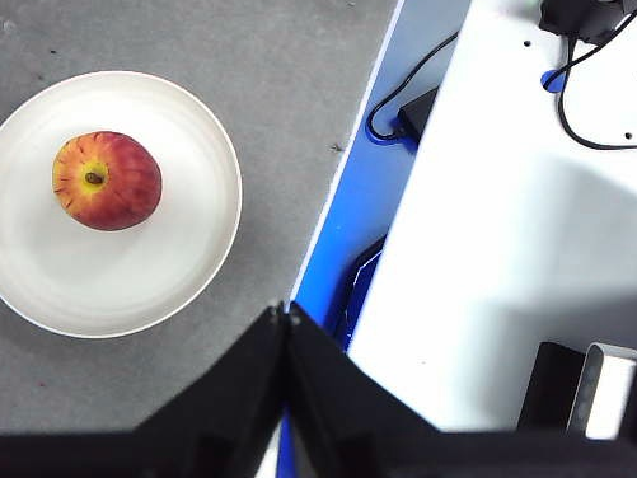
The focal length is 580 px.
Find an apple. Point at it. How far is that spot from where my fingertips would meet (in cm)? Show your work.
Where the fingertips would meet: pixel (283, 320), depth ≈ 13.3 cm
Apple: pixel (106, 178), depth ≈ 38.3 cm
Forward = object depth - fingertip depth = 38.3 - 13.3 = 25.0 cm
Right of the fingertips ≈ -11.8 cm
Down from the fingertips ≈ -4.4 cm
Total distance = sqrt(forward^2 + right^2 + down^2) = sqrt(25.0^2 + (-11.8)^2 + (-4.4)^2) = 28.0 cm
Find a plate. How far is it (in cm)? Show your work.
Location: (78, 280)
Edges: (104, 73), (104, 337)
Size in the image = 337 - 73 = 264 px
True size ≈ 19.9 cm
Depth = focal length * true size / size in the image = 580 * 19.9 / 264 = 43.7 cm
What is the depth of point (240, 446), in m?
0.078
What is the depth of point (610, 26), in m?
0.426
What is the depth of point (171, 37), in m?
0.478
